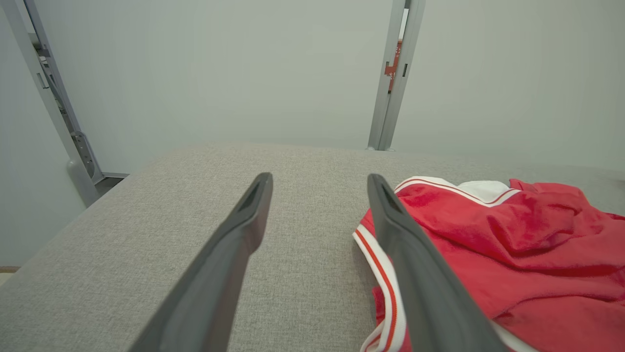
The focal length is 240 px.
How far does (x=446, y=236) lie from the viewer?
0.214m

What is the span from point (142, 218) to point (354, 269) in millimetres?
250

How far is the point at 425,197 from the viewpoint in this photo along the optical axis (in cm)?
24.6

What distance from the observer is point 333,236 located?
0.260 meters

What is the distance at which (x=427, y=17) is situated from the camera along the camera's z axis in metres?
0.608

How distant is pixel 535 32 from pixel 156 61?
1057mm

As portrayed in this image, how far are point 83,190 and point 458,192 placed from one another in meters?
0.859

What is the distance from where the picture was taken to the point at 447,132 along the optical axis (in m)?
0.763

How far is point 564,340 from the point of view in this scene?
151mm

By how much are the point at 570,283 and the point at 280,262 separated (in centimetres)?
25.0

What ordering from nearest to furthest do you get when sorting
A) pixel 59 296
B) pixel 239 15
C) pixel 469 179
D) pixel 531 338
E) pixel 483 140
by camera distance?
pixel 531 338, pixel 59 296, pixel 469 179, pixel 239 15, pixel 483 140

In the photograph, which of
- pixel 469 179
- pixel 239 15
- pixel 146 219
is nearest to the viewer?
pixel 146 219

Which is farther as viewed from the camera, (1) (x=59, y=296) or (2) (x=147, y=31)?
(2) (x=147, y=31)

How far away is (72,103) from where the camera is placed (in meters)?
0.732

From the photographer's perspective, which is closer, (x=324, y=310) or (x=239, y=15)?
(x=324, y=310)

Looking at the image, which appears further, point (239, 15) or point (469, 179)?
point (239, 15)

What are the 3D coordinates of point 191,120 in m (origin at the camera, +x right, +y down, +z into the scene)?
(-0.385, -0.154, 0.755)

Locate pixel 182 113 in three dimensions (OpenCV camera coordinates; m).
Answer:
(-0.409, -0.174, 0.745)

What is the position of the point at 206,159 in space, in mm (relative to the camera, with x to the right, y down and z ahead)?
(-180, -15, 405)

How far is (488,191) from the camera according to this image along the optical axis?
27.4cm

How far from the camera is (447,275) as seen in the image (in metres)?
0.062

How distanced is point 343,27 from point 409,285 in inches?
27.28

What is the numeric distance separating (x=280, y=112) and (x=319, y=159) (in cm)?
38.0
